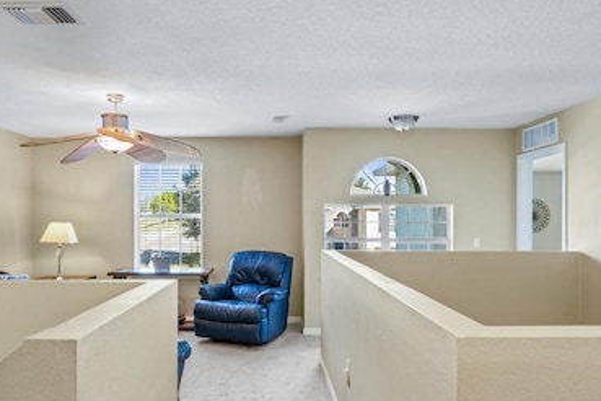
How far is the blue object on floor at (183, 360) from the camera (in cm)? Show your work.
Edges: (178, 340), (179, 388)
Physical span ≈ 34.7 cm
Span in the image = √((179 − 178)² + (388 − 340)²) = 48 px
Focal length ≈ 460 px
Depth = focal length × physical span / span in the image = 460 × 34.7 / 48 = 332.5 cm
